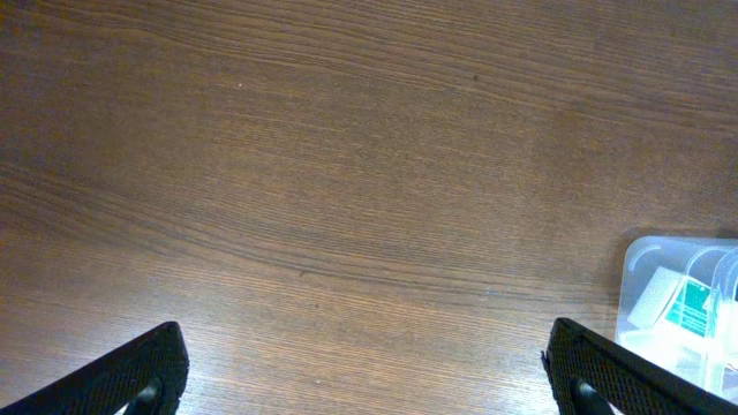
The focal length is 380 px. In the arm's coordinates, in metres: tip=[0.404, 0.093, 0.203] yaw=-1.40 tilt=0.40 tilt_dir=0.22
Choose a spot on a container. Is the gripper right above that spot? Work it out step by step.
Container: pixel (677, 311)
Spot straight below the gripper: (375, 234)
Gap right in the image ≈ 0.229 m
Gap up in the image ≈ -0.054 m
Image right, in the arm's axes = (cos(yaw), sin(yaw)) = (cos(-1.40), sin(-1.40)) = (0.170, -0.985)
Image up, in the arm's axes = (-sin(yaw), cos(yaw)) = (0.985, 0.170)
Move = gap right × image right + gap up × image up = 0.229 × (0.170, -0.985) + (-0.054) × (0.985, 0.170) = (-0.014, -0.235) m
Target = tip + move = (0.404, 0.093) + (-0.014, -0.235) = (0.390, -0.142) m
Distance to move = √((-0.014)² + (-0.235)²) = 0.235 m
Lined up (within 0.02 m)? 0.235 ≥ 0.02, so no
